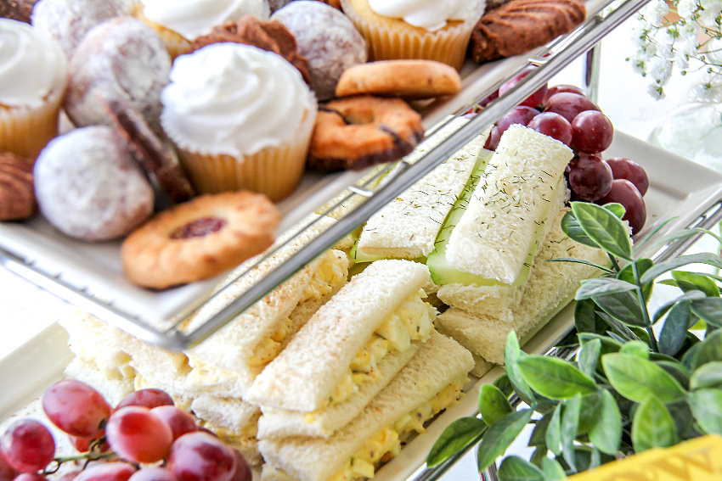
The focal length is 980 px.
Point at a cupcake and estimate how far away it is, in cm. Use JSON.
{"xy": [239, 119], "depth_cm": 29.8}
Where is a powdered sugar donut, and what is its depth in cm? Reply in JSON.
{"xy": [92, 185], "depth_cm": 28.6}
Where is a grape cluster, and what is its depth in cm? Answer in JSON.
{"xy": [585, 145], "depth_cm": 51.8}
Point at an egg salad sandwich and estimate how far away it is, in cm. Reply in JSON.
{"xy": [346, 348], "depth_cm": 38.3}
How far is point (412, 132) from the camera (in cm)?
31.9
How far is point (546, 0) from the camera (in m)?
0.383
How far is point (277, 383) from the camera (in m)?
0.372
